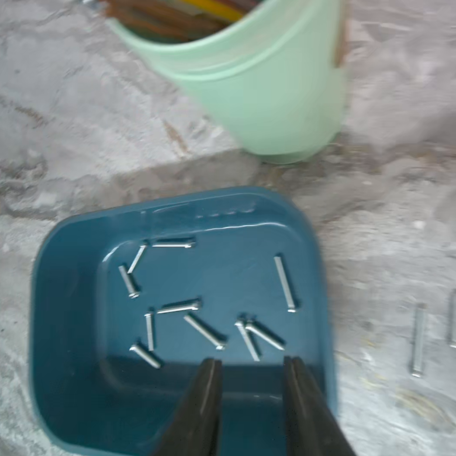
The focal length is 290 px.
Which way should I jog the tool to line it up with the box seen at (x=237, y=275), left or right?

left

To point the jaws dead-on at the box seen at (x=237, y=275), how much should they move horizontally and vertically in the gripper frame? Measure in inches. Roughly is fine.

left by 1 / down by 3

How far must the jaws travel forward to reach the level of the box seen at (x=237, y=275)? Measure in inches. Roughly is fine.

6

